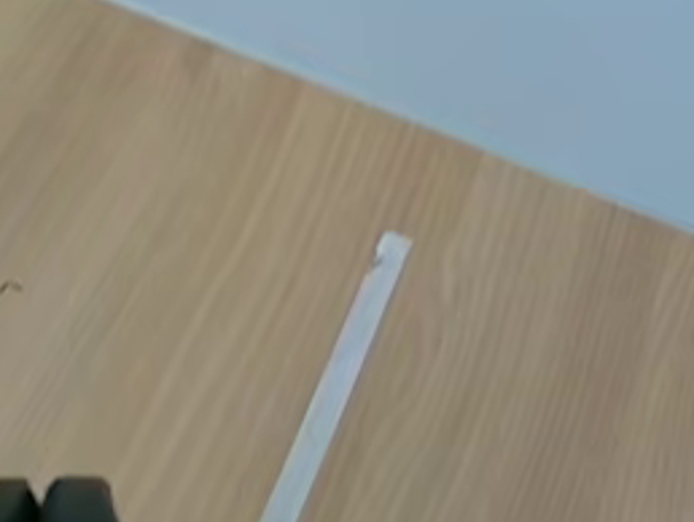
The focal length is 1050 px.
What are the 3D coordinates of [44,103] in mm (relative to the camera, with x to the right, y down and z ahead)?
(-128, -67, 428)

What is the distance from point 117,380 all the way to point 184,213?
0.077 meters

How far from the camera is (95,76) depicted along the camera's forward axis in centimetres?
43.9

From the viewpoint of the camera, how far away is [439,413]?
0.397 m

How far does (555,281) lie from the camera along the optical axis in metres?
0.434

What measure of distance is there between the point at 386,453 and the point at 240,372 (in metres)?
0.060

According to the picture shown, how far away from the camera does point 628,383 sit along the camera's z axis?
41.9 centimetres

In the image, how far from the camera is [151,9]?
0.464 m

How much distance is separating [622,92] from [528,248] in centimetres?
7.1

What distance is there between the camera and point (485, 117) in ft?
1.479

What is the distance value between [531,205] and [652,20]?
0.097m

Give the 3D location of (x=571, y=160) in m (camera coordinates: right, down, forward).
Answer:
(0.091, -0.042, 0.454)

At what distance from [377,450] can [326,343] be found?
0.147 feet

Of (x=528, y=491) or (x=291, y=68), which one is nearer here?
(x=528, y=491)

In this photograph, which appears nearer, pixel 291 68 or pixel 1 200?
pixel 1 200

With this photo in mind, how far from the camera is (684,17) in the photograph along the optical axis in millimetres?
374

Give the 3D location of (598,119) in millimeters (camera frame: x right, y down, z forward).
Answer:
(97, -56, 429)

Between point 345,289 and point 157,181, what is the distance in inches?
3.45

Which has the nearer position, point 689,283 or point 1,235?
point 1,235

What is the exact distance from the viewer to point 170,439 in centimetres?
37.1

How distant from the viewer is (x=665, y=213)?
1.516ft
